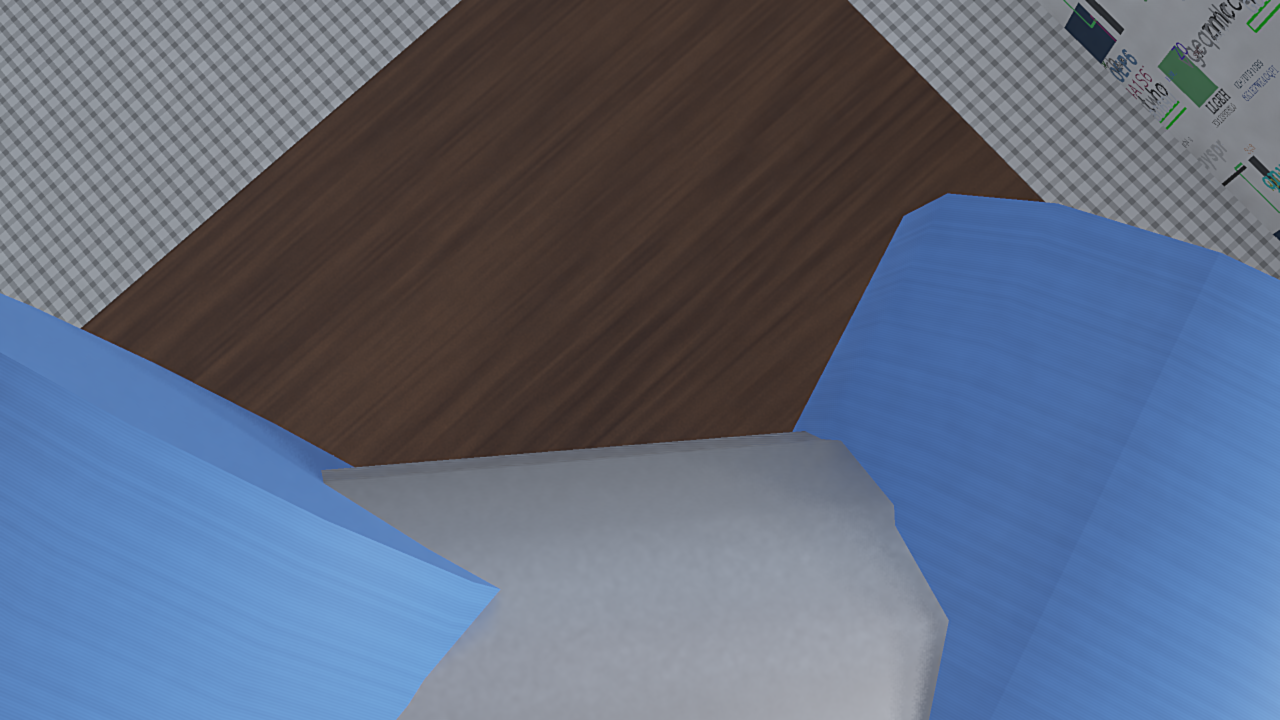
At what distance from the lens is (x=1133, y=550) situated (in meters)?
0.178

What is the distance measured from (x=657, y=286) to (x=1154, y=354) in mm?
428

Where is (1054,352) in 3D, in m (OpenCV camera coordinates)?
(0.056, -0.001, 0.189)

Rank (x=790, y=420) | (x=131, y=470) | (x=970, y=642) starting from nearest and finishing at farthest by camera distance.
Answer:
(x=131, y=470) → (x=970, y=642) → (x=790, y=420)

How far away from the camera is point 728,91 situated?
2.021 feet

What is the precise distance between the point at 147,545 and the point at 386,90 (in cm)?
50.4

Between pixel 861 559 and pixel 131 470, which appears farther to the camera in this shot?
pixel 861 559

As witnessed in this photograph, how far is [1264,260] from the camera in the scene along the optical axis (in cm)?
118.0

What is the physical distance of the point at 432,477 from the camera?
0.641 feet

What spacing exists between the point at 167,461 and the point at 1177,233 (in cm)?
116.2

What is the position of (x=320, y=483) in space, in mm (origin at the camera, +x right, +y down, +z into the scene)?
(-43, 17, 190)

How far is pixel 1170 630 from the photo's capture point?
176mm

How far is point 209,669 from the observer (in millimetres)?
152

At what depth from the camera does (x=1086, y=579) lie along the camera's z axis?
0.178 meters

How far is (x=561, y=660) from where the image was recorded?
0.173 metres

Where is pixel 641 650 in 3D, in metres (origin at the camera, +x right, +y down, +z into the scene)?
(0.000, 0.036, 0.175)

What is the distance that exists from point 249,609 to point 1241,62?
1.031 m

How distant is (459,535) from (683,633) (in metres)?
0.032

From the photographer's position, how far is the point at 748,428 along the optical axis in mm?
593

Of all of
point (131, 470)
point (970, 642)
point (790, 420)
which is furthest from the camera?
point (790, 420)

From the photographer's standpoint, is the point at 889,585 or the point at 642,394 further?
the point at 642,394
